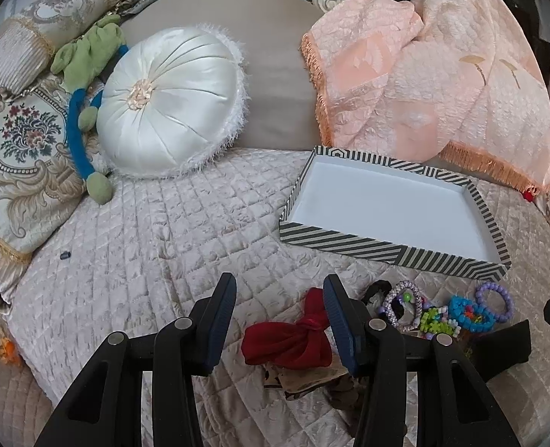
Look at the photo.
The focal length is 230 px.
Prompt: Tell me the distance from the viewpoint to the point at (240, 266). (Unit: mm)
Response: It's 273 mm away.

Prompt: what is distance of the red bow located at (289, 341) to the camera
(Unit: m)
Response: That's 0.169 m.

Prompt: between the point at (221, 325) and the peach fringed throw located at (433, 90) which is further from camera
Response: I think the peach fringed throw located at (433, 90).

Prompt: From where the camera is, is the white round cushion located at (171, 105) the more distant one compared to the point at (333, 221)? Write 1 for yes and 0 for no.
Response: 1

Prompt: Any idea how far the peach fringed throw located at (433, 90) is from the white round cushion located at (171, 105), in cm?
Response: Roughly 53.5 cm.

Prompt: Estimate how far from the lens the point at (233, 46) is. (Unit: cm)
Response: Approximately 40.6 cm.

